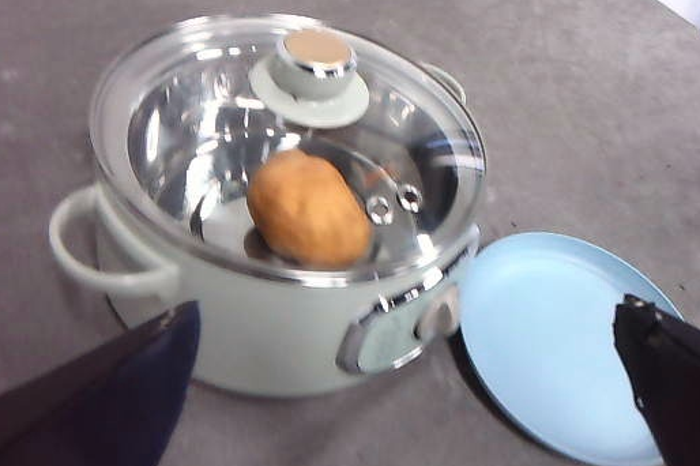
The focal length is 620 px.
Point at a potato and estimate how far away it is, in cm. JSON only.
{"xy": [305, 211], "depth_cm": 38.2}
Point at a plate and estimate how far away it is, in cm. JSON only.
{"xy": [541, 293], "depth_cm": 51.9}
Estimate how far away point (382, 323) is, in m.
0.34
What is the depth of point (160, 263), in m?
0.31
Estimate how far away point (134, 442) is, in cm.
10.4
